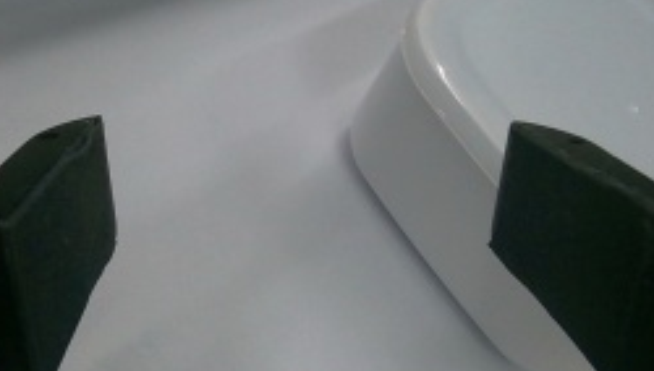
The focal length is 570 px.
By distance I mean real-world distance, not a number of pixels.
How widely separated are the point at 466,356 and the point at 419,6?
11.0cm

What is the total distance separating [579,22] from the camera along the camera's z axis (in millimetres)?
185

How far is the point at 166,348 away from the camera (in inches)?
6.05

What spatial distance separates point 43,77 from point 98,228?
4.38 inches

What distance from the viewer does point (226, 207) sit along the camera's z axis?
182mm

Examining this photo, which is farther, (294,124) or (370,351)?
(294,124)

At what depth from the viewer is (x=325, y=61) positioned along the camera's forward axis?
0.229 metres

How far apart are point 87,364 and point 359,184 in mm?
108

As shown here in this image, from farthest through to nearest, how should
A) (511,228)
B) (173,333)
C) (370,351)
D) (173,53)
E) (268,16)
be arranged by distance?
(268,16) > (173,53) > (370,351) > (173,333) > (511,228)

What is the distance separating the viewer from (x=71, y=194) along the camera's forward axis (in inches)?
3.29

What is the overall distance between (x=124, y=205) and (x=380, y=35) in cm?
13.5

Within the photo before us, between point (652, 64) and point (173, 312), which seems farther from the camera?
point (652, 64)

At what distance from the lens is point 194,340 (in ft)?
0.517

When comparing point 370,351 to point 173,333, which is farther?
point 370,351

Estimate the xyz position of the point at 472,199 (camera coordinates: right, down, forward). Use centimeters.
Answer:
(4.1, 0.4, 16.8)

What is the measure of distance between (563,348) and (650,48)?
0.100 meters

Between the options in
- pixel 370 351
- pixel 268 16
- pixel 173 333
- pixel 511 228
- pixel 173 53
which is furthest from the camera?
pixel 268 16

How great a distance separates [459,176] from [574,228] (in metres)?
0.073

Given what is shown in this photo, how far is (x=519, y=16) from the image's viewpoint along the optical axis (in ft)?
0.575

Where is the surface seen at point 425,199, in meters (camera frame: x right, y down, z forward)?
(0.030, 0.004, 0.183)

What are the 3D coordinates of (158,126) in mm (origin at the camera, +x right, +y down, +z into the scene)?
(-58, -20, 187)

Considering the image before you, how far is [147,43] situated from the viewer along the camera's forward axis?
0.202m

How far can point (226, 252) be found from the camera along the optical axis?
17.4 centimetres
